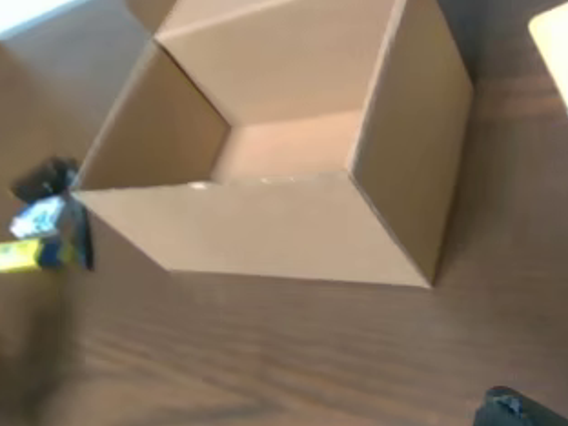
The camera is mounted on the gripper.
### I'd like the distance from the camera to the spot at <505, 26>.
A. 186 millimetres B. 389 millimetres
B. 389 millimetres

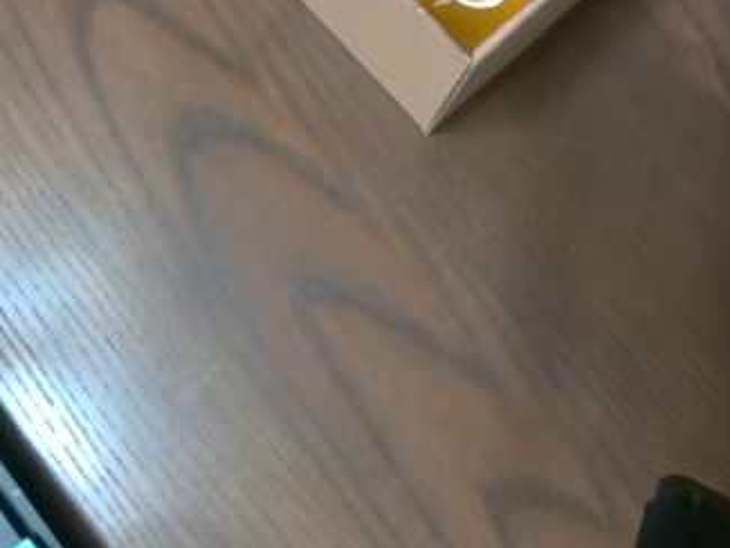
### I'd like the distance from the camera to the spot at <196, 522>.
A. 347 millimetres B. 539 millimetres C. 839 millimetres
A. 347 millimetres

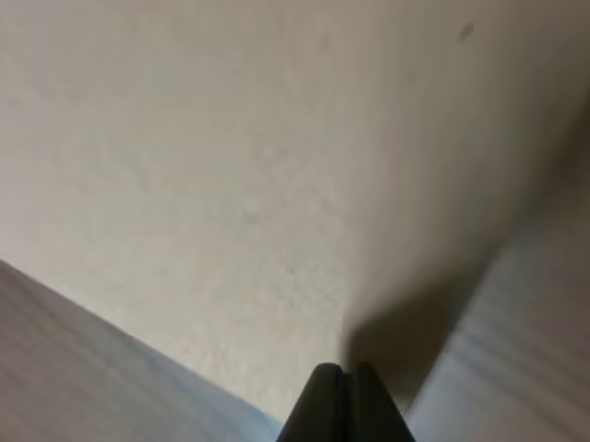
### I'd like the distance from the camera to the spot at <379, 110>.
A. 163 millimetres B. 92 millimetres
B. 92 millimetres

